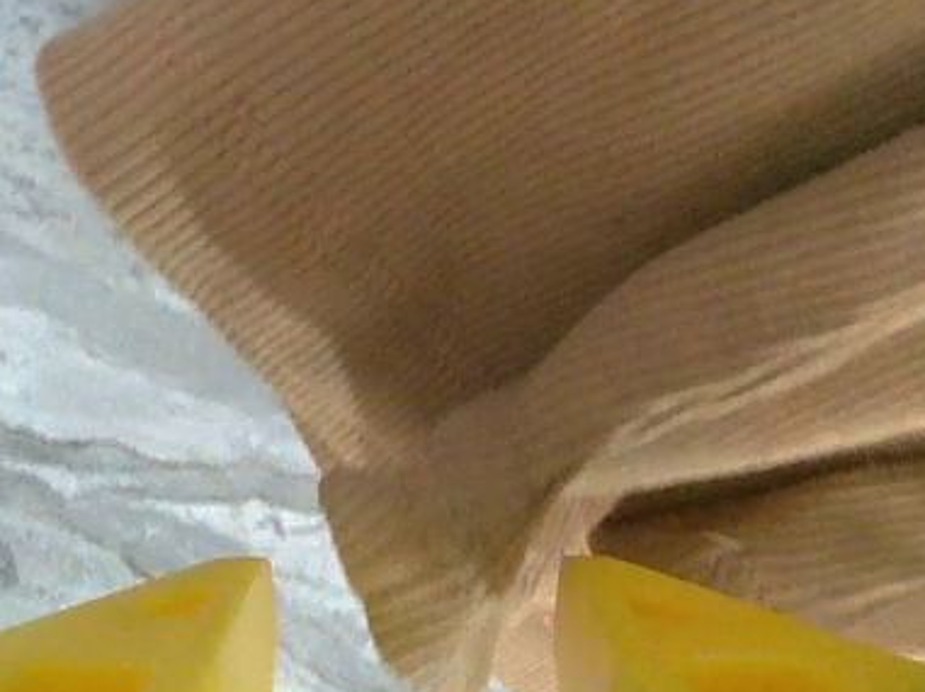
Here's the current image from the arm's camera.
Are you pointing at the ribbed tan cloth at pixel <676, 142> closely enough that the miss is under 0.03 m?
nope

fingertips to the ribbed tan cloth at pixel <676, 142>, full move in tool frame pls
right by 0.027 m, up by 0.040 m and forward by 0.025 m

